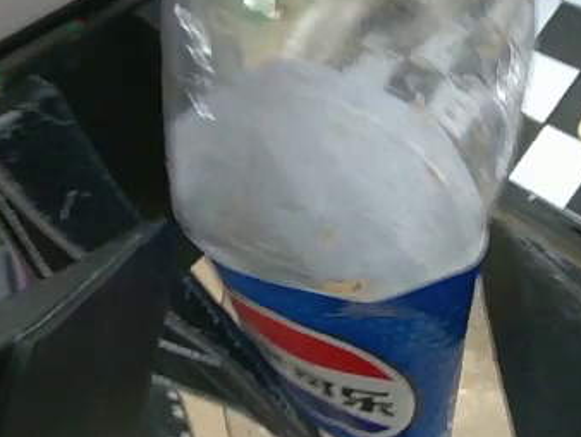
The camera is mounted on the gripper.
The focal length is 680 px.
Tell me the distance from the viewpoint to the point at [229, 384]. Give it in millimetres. 187 mm.
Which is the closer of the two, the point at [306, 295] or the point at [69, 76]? The point at [306, 295].
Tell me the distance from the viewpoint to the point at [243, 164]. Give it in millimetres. 106 mm.
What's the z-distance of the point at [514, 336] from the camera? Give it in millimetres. 123 mm.
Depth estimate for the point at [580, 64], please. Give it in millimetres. 356 mm.
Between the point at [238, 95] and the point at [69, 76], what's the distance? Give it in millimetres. 82 mm.
